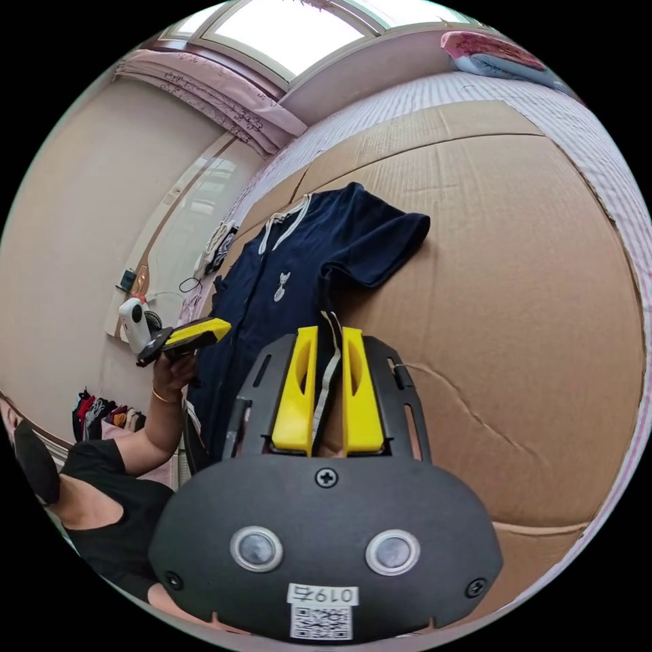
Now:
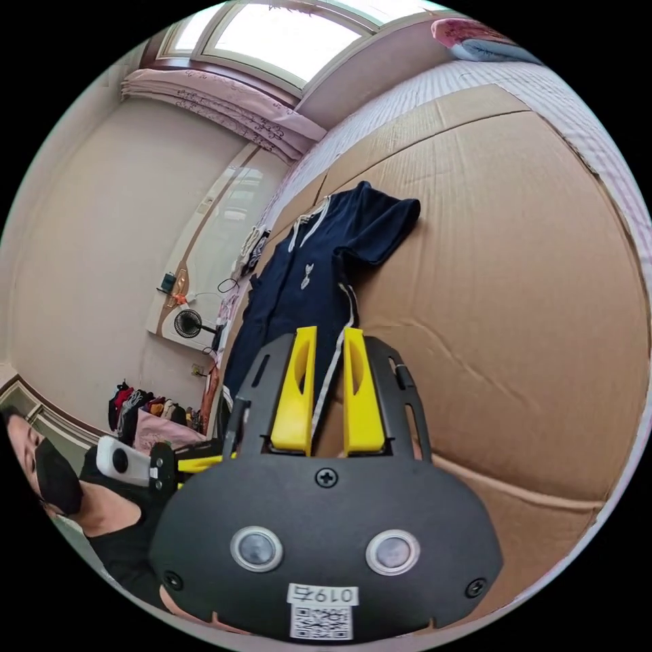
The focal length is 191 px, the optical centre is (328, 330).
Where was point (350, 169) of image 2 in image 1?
[335, 168]
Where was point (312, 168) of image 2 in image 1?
[288, 164]
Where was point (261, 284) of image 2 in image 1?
[226, 287]
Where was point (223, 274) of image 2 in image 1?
[186, 271]
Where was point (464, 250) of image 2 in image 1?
[484, 285]
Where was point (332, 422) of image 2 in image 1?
hidden
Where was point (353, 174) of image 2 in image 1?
[338, 174]
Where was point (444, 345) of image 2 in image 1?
[461, 396]
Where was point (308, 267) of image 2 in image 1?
[282, 275]
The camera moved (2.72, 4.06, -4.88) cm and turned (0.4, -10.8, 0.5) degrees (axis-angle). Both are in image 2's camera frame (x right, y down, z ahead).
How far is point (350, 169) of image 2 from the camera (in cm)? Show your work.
In image 1: (335, 168)
Lens distortion: too large to triangulate
Depth by eye ≈ 47.6 cm
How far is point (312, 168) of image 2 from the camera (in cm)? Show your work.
In image 1: (288, 164)
Lens distortion: too large to triangulate
Depth by eye ≈ 101.0 cm
